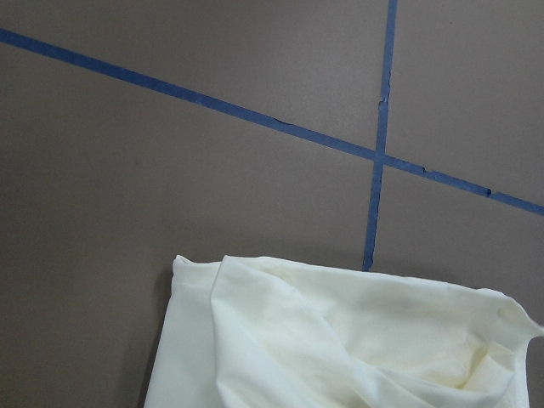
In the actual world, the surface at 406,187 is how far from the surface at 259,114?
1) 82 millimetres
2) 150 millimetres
2
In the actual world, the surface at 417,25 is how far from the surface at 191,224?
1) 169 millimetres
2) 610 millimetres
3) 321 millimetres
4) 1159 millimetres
3
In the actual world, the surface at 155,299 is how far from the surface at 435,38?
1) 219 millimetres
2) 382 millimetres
2
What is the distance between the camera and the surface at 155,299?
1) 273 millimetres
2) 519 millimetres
1
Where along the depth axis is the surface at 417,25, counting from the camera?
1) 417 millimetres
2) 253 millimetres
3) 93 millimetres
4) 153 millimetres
1
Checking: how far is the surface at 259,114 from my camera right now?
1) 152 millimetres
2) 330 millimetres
2
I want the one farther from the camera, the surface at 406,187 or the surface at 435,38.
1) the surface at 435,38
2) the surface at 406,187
1
